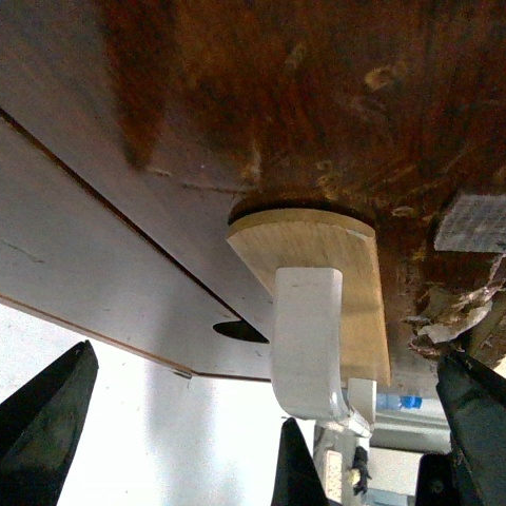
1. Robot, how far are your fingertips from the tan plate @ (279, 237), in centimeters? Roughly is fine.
The fingertips are 4 cm from the tan plate @ (279, 237).
